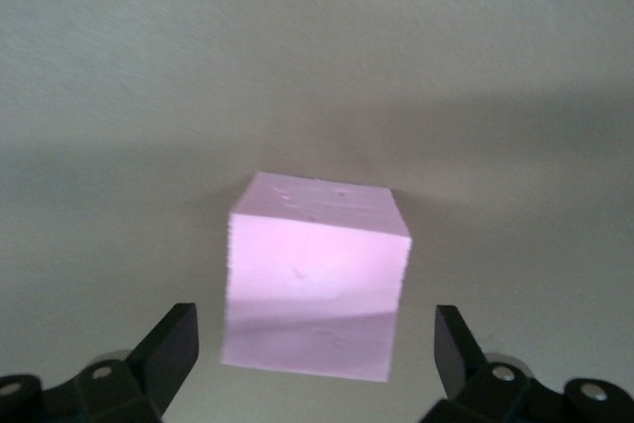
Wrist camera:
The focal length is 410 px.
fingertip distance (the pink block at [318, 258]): 4.3 cm.
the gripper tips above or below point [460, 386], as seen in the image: Above.
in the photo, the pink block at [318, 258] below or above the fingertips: Above.
